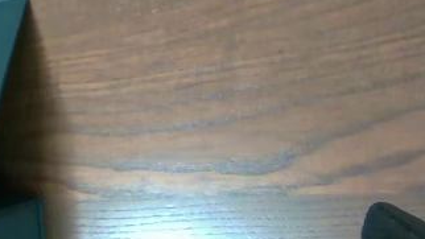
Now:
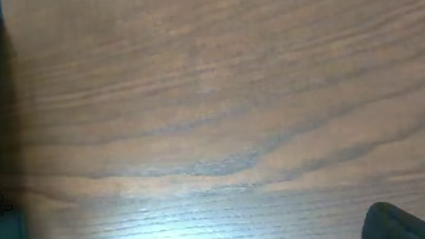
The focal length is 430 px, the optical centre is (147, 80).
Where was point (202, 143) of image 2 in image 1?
[236, 141]
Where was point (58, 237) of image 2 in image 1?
[78, 228]
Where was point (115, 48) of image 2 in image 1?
[148, 38]
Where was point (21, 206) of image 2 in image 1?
[41, 195]
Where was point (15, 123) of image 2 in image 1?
[37, 109]
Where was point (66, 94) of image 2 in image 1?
[94, 82]
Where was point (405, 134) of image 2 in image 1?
out of view
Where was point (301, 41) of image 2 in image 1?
[348, 42]
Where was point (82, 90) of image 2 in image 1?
[111, 79]
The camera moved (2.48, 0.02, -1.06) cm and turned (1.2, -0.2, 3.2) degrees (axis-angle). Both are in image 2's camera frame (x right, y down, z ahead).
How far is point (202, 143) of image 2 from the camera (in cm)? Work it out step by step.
In image 1: (236, 141)
Lens distortion: small
With the camera's turn undone = (236, 141) rotated by (-1.2, 0.2, -3.2) degrees = (241, 145)
Shift in x = 241 - 202 = 39 px
Pixels from centre = 241 - 147 = 94 px
Depth = (focal length * move right - pixels from centre * move ahead) / shift = (430 * 2.48 - 94 * (-1.06)) / 39 = (1066.4 - (-99.64)) / 39 = 1166.04 / 39 = 29.9 cm
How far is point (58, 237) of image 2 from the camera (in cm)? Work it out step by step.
In image 1: (78, 228)
Lens distortion: small
With the camera's turn undone = (78, 228) rotated by (-1.2, 0.2, -3.2) degrees = (88, 242)
Shift in x = 88 - 58 = 30 px
Pixels from centre = 88 - 147 = -59 px
Depth = (focal length * move right - pixels from centre * move ahead) / shift = (430 * 2.48 - (-59) * (-1.06)) / 30 = (1066.4 - 62.54) / 30 = 1003.86 / 30 = 33.5 cm
